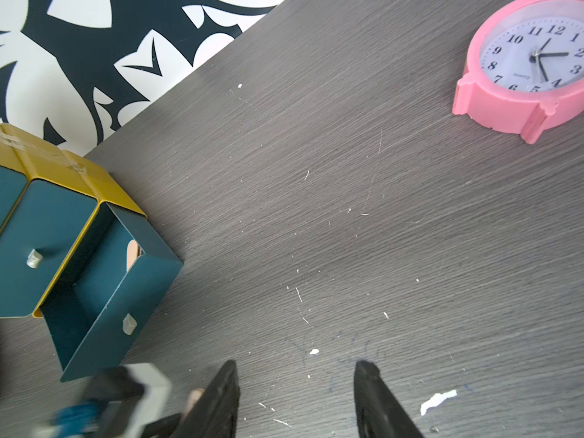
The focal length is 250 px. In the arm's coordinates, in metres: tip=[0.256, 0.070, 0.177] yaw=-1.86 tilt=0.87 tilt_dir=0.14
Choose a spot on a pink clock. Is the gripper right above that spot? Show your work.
Pink clock: pixel (541, 67)
Where the gripper would land: (385, 338)
Error right in the image ≈ 0.146 m
Error up in the image ≈ 0.198 m
Image right, in the arm's axes = (cos(yaw), sin(yaw)) = (cos(-1.86), sin(-1.86)) = (-0.285, -0.958)
Image up, in the arm's axes = (-sin(yaw), cos(yaw)) = (0.958, -0.285)
Move = error right * image right + error up * image up = 0.146 * (-0.285, -0.958) + 0.198 * (0.958, -0.285) = (0.148, -0.196) m
Goal = tip + move = (0.256, 0.070) + (0.148, -0.196) = (0.404, -0.126) m
Length of the move = sqrt(0.148^2 + (-0.196)^2) = 0.246 m
Lined up (within 0.02 m)? 0.246 >= 0.02, so no
